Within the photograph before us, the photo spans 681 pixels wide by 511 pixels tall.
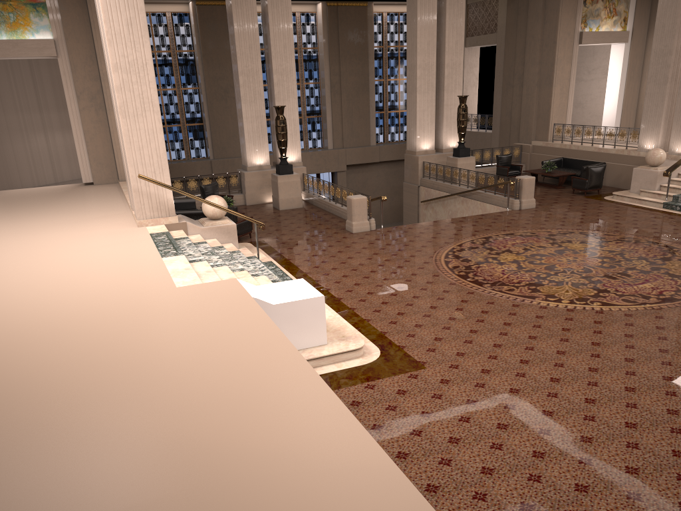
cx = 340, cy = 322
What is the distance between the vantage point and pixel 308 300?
729 cm

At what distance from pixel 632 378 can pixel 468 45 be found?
21080 millimetres

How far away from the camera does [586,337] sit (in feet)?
25.6

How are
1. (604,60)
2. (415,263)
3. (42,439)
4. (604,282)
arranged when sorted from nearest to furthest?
1. (42,439)
2. (604,282)
3. (415,263)
4. (604,60)

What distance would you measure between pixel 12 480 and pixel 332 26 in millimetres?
23886

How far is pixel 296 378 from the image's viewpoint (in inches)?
195

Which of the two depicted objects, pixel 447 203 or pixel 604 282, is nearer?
pixel 604 282

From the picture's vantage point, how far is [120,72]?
992cm

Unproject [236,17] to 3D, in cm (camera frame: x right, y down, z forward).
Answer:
(-287, -842, 1617)

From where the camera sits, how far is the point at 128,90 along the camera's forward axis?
1005cm

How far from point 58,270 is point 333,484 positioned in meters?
6.44

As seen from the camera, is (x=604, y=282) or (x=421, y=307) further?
(x=604, y=282)

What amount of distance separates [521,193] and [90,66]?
462 inches

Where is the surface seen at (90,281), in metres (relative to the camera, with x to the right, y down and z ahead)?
(-3.33, -0.56, 7.82)

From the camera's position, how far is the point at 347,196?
45.5 ft

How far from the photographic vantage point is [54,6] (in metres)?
14.6

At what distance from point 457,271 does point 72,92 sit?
11.4 metres

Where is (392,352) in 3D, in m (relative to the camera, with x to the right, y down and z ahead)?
(0.67, 0.39, 7.61)

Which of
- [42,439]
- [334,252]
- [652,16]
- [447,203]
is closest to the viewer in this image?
[42,439]

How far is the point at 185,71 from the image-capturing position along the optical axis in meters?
22.8

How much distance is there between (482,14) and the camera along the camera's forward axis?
22821 mm

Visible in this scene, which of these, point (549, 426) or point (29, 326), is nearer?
point (549, 426)

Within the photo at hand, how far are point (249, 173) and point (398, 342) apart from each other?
1119 cm
